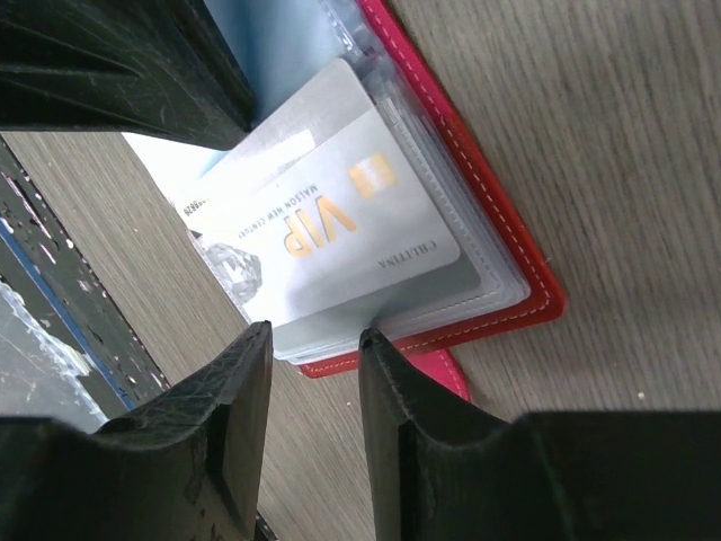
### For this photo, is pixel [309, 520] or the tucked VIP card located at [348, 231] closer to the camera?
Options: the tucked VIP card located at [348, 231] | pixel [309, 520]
the tucked VIP card located at [348, 231]

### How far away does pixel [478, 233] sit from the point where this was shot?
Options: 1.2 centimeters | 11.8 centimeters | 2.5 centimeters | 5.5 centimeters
11.8 centimeters

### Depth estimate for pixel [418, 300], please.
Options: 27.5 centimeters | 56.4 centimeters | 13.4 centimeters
13.4 centimeters

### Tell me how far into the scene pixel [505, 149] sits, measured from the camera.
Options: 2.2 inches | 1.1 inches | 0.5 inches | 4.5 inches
4.5 inches

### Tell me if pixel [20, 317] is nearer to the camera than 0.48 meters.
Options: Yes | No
Yes

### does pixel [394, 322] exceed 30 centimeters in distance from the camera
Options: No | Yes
No

